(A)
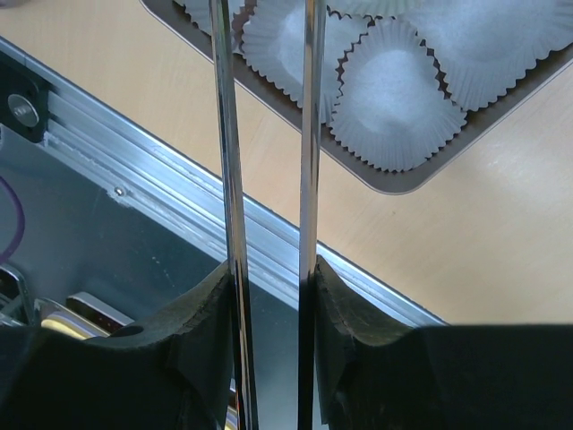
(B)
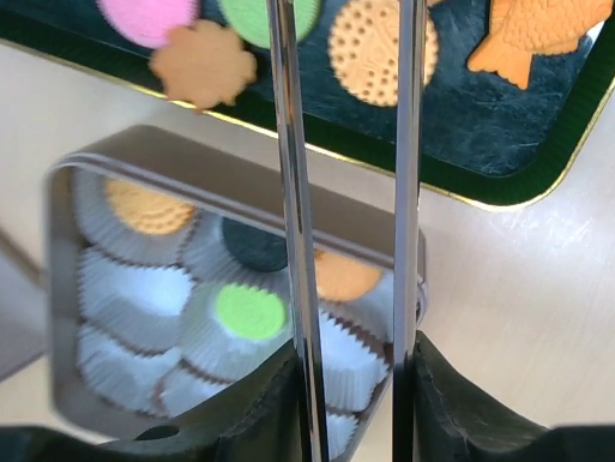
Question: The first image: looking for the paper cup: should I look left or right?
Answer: Right

